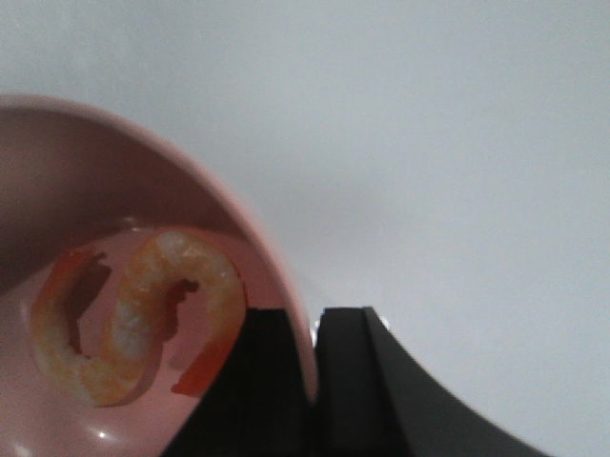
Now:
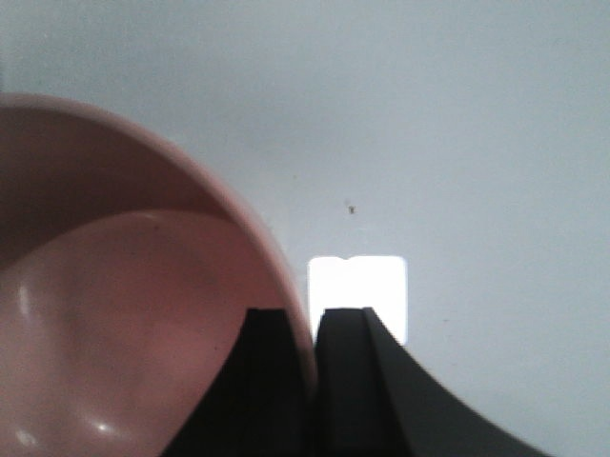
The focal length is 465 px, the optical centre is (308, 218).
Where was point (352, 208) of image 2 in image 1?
hidden
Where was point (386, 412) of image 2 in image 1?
on the gripper
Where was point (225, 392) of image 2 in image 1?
on the gripper
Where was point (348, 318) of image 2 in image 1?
on the gripper
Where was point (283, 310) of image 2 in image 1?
on the gripper
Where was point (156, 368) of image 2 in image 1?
out of view
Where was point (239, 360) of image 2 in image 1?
on the gripper
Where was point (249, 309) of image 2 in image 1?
on the gripper
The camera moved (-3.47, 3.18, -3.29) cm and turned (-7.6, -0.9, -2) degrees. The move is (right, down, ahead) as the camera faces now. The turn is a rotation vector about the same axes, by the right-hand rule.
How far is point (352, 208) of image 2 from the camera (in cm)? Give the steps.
Match in image 1: hidden, so can't triangulate
Estimated depth ≈ 22.3 cm
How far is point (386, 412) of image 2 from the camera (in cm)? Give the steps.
Match in image 1: it moves with the camera, so can't triangulate
Estimated depth ≈ 7.7 cm
